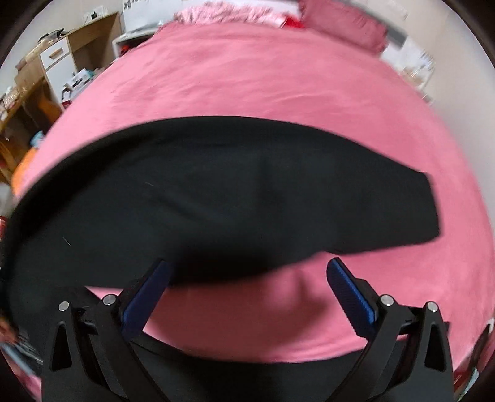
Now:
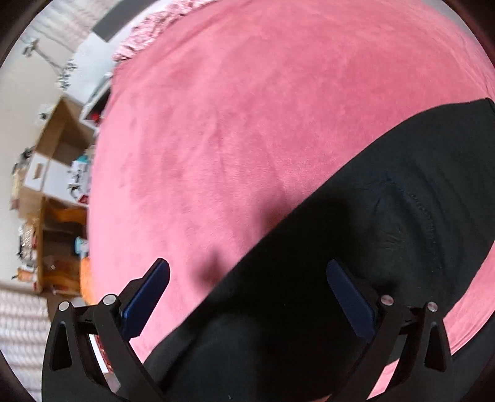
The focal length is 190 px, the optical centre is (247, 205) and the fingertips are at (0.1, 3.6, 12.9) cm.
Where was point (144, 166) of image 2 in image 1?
[134, 88]
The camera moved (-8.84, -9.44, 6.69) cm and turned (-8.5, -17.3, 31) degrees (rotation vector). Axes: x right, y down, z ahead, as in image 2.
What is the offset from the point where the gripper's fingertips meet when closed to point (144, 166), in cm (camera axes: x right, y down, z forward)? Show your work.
In image 1: (134, 88)
Lens distortion: too large to triangulate
Estimated depth ~ 26.8 cm
Right of the camera ~ -16.4 cm
Down from the camera ~ -6.4 cm
Offset = (right, down, depth) - fingertips = (-16.4, -6.4, 26.8) - (0.1, 3.6, 12.9) = (-16.5, -10.0, 13.9) cm
Is that point where the fingertips would close? no
